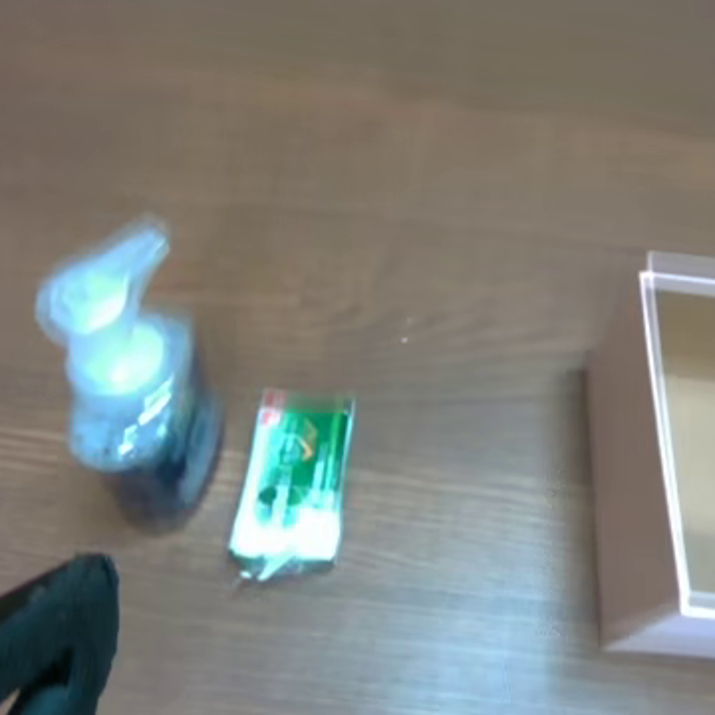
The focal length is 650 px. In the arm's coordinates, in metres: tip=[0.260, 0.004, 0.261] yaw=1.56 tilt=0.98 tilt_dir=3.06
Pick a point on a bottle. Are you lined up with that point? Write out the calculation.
Bottle: at (145, 420)
Going straight down, the gripper lands at: (376, 689)
Error right in the picture ≈ -0.110 m
Error up in the picture ≈ 0.099 m
Picture right, in the arm's axes = (cos(yaw), sin(yaw)) = (cos(1.56), sin(1.56)) = (0.011, 1.000)
Picture up, in the arm's axes = (-sin(yaw), cos(yaw)) = (-1.000, 0.011)
Move = error right · picture right + error up · picture up = -0.110 · (0.011, 1.000) + 0.099 · (-1.000, 0.011) = (-0.100, -0.109) m
Goal = tip + move = (0.260, 0.004) + (-0.100, -0.109) = (0.160, -0.105) m
Length of the move = √((-0.100)² + (-0.109)²) = 0.148 m
Lined up (within 0.02 m)? 0.148 ≥ 0.02, so no
